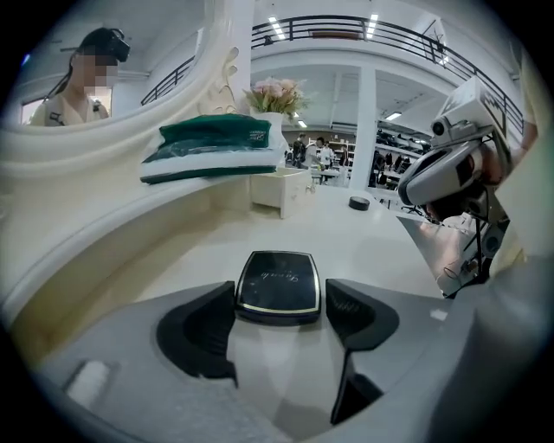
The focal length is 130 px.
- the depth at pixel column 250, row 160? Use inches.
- approximately 5.0 inches
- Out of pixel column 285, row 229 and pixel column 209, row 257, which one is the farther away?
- pixel column 285, row 229
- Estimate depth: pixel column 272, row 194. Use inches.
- approximately 9.2 inches
